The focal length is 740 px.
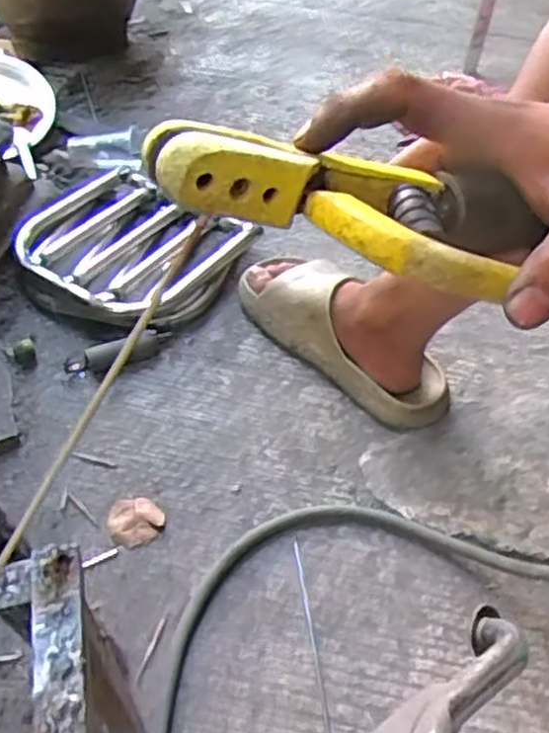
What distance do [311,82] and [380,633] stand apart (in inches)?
38.60

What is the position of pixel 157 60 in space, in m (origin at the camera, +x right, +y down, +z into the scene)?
(-0.219, -0.572, 1.357)

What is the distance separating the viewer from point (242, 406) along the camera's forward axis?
0.833 meters

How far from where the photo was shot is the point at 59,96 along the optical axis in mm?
1239

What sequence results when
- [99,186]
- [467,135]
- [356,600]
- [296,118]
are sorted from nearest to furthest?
1. [467,135]
2. [356,600]
3. [99,186]
4. [296,118]

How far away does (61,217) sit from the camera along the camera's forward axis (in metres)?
0.967

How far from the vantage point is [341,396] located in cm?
84.3

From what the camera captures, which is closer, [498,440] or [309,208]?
[309,208]

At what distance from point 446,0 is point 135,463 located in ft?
4.296

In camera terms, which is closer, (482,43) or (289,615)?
(289,615)

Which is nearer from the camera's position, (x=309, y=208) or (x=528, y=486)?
(x=309, y=208)

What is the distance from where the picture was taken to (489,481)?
77.5cm

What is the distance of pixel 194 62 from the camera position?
1354 millimetres

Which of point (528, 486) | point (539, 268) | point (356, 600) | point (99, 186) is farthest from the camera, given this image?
point (99, 186)

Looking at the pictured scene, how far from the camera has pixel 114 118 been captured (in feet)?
4.009

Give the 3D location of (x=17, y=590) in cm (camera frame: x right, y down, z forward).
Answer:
(-12.9, 11.1, 39.8)

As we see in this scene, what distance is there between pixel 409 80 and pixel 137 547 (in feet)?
1.818

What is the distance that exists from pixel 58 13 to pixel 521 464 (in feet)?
3.557

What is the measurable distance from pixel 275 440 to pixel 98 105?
74.7 centimetres

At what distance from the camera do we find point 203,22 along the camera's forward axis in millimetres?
1464

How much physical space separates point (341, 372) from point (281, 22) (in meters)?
0.963

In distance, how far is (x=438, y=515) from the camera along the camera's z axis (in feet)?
2.451

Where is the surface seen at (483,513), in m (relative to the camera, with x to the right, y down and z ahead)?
(0.210, 0.146, 0.749)
